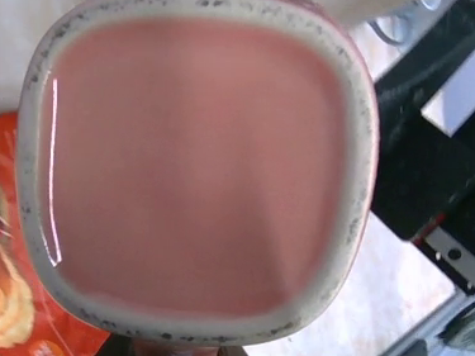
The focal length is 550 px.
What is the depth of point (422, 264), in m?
0.808
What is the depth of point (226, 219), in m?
0.086
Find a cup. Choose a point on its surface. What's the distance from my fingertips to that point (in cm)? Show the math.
Where the fingertips would meet: at (173, 331), depth ≈ 14.9 cm
Cup: at (196, 161), depth ≈ 8.4 cm
Ahead = object depth − fingertip depth = 8.4 − 14.9 = -6.5 cm
Right of the fingertips ≈ 0.4 cm
Down from the fingertips ≈ -3.4 cm
Distance = √(ahead² + right² + down²) = √((-6.5)² + 0.4² + (-3.4)²) = 7.3 cm
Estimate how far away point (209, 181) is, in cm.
8.4
